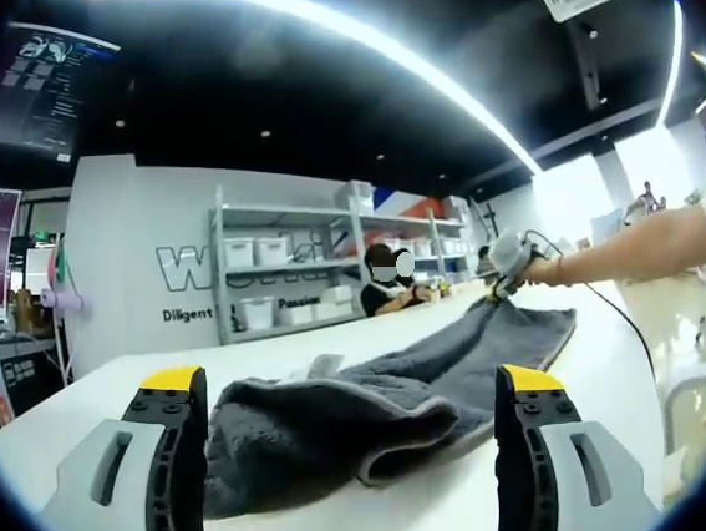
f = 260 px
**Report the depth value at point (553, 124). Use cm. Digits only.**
306

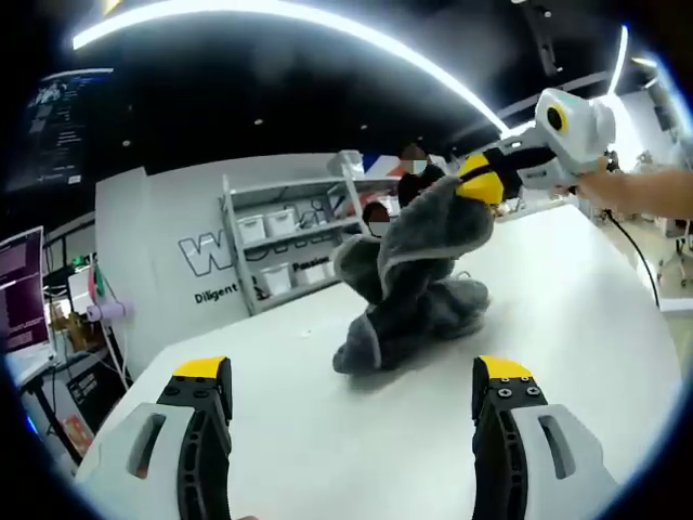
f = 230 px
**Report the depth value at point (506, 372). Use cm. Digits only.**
7

